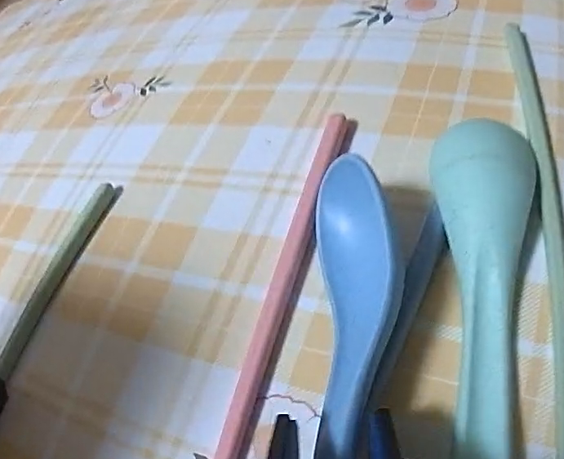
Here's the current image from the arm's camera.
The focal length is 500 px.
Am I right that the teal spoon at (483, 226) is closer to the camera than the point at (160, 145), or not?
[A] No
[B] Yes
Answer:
[B]
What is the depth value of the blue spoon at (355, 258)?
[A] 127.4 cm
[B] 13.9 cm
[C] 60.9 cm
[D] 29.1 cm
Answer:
[B]
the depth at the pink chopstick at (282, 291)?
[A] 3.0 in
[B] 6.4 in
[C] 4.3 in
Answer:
[B]
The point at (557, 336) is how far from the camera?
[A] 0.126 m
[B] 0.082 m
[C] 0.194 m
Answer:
[A]
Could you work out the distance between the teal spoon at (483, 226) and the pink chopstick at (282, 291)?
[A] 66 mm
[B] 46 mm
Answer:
[A]
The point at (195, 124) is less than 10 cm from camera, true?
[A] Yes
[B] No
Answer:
[B]
